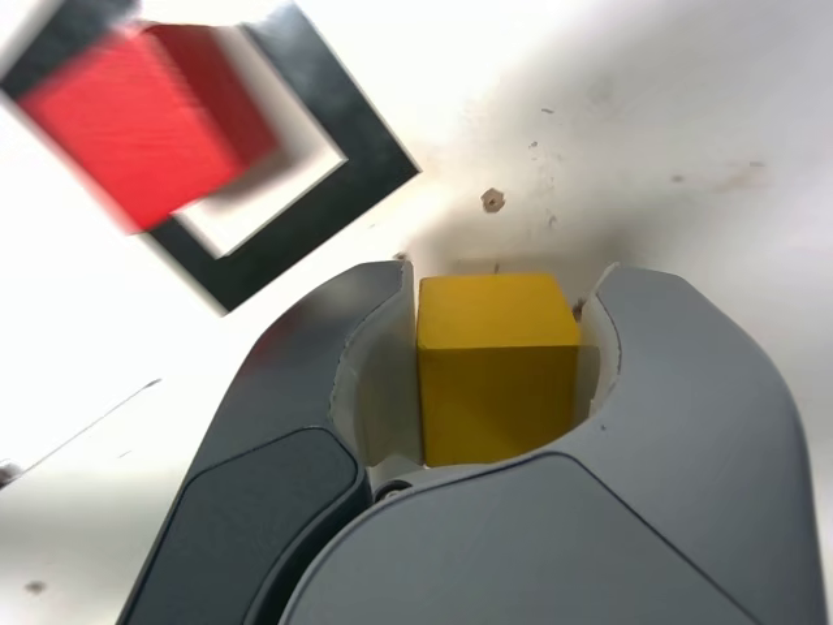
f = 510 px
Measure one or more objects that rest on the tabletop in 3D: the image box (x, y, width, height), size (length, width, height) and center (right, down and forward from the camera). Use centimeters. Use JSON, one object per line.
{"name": "red cube", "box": [18, 25, 261, 205], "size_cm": [4.1, 4.1, 4.1], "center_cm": [-7.1, -5.5, 14.7]}

